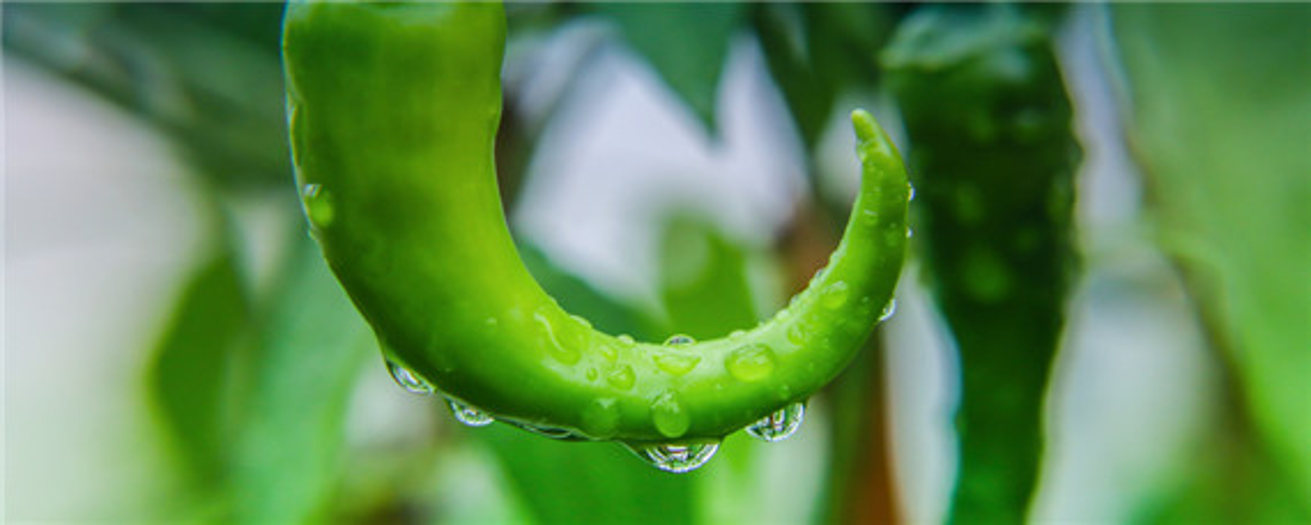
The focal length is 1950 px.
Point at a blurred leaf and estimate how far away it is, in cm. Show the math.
Location: (203, 364)
Edge pixels: (196, 480), (217, 254)
Size in the image = √((217 − 196)² + (480 − 254)²) = 227 px
Physical size ≈ 4.5 cm
Depth = focal length × physical size / size in the image = 1950 × 4.5 / 227 = 38.7 cm
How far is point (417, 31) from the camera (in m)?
0.207
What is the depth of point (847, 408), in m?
0.315
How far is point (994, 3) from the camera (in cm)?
26.0
